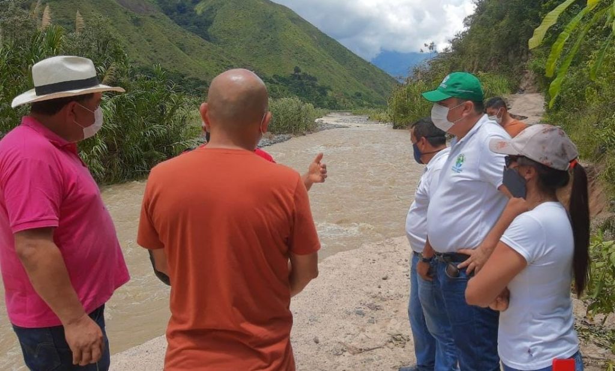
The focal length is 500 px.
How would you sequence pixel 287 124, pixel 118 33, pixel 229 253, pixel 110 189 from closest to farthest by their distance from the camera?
1. pixel 229 253
2. pixel 110 189
3. pixel 287 124
4. pixel 118 33

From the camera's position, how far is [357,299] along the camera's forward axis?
196 inches

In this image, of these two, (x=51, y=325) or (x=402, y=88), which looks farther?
(x=402, y=88)

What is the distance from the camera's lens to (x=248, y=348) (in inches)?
63.9

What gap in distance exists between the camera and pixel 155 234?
1.74m

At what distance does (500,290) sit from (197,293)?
3.66 ft

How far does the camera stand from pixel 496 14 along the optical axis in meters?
24.9

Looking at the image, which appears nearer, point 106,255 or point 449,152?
point 106,255

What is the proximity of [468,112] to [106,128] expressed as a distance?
1074cm

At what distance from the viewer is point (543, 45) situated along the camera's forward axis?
19.2 meters

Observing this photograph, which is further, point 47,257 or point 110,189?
point 110,189

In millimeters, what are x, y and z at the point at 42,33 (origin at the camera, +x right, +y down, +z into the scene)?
(-6178, -3540, 11586)

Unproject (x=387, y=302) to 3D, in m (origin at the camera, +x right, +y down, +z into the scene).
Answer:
(0.78, 1.14, 4.85)

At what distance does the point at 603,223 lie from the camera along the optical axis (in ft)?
16.2

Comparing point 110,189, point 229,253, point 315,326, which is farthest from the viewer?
point 110,189

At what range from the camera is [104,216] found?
229cm

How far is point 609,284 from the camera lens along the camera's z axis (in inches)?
106

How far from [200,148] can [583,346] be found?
126 inches

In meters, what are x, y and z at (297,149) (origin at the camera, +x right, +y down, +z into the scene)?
(-0.38, -1.39, 19.14)

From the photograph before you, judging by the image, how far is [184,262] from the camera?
5.43 feet

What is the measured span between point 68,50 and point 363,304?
10857mm

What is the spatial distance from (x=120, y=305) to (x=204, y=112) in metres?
4.87

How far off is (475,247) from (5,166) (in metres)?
2.11
